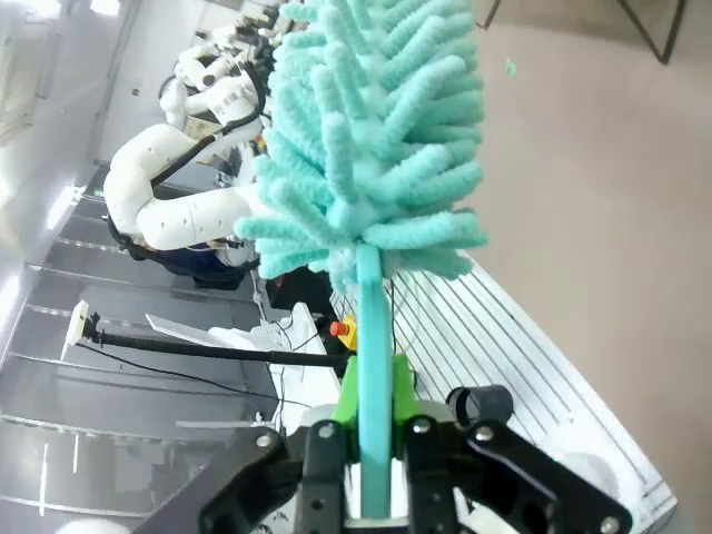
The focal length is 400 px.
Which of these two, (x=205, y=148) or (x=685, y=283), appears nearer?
(x=685, y=283)

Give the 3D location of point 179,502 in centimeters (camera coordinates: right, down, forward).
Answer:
(-4.1, 5.3, 7.7)

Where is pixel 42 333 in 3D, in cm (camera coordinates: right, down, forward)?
(-253.3, 46.2, 252.0)

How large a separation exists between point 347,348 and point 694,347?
0.89 meters

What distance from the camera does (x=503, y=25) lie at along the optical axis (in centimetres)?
59.9

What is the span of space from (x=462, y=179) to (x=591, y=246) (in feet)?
1.33

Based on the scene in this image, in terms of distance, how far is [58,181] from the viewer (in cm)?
339.3

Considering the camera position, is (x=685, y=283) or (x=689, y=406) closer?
(x=689, y=406)

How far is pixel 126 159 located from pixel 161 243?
0.21 metres

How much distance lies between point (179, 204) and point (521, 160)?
67.6 cm

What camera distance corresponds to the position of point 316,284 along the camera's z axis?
243.0cm

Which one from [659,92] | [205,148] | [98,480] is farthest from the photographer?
[98,480]

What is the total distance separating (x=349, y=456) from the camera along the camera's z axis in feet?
0.35

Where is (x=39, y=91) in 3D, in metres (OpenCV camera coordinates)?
(-2.482, -1.445, 2.189)

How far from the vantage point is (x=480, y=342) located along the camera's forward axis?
750 millimetres

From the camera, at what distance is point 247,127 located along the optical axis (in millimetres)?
955

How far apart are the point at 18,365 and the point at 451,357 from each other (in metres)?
3.06

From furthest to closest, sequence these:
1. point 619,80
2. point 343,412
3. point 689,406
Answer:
1. point 619,80
2. point 689,406
3. point 343,412

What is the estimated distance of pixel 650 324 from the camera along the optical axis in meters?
0.35

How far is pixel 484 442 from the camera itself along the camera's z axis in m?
0.10

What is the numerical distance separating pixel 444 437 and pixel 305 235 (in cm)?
7.6

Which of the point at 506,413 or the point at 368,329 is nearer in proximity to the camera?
the point at 368,329

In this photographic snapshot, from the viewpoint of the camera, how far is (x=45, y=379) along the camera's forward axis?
222.5cm
